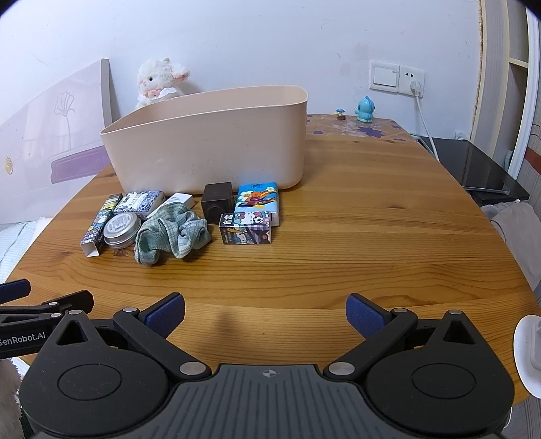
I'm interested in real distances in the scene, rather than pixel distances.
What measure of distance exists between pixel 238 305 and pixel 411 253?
0.18 metres

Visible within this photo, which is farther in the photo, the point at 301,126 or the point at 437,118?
the point at 437,118

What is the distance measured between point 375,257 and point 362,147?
0.979 ft

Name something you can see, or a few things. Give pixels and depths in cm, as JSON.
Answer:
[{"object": "green checked scrunchie", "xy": [172, 233], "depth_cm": 23.2}, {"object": "black side table", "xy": [480, 169], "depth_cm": 46.2}, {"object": "Hello Kitty box", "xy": [246, 228], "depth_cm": 24.8}, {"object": "beige plastic bin", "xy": [210, 142], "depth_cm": 27.5}, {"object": "dark cube box", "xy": [218, 201], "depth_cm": 27.2}, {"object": "wall socket", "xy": [396, 78], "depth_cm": 53.8}]

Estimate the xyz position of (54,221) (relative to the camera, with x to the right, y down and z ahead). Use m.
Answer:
(-0.393, -0.030, 0.341)

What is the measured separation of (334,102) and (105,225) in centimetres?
63.8

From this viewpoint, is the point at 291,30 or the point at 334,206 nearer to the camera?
the point at 334,206

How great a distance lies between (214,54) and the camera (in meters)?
0.55

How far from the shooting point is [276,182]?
31.3 centimetres

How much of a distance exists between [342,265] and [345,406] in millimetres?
193

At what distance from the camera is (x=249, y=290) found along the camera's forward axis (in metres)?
0.22

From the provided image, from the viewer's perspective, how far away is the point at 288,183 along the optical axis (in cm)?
32.3

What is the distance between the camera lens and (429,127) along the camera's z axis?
0.62 metres

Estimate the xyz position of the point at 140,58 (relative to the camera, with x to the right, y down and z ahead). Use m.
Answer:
(-0.386, -0.537, 0.545)

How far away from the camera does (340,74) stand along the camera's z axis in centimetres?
56.4

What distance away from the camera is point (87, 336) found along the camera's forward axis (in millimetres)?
61

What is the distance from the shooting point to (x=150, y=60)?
0.49 metres

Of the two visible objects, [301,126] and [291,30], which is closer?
[301,126]
